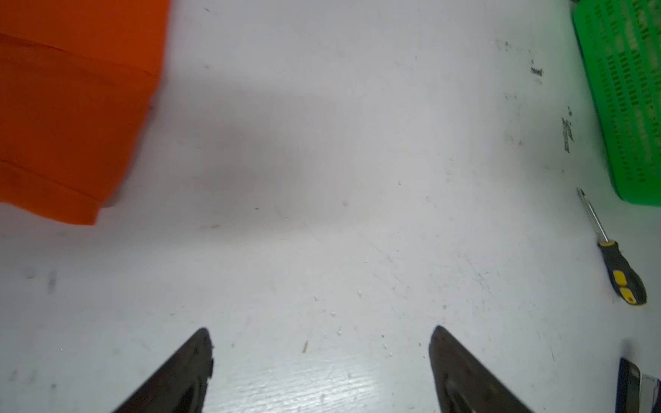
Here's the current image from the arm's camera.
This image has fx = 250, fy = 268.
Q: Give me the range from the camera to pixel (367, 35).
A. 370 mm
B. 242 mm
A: B. 242 mm
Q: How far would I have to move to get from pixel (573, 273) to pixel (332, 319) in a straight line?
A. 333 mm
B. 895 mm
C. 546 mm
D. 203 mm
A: A. 333 mm
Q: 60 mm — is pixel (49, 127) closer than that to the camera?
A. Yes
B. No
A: B. No
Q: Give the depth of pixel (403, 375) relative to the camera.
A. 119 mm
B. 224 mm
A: B. 224 mm
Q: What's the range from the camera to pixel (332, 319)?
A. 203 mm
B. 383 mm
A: A. 203 mm
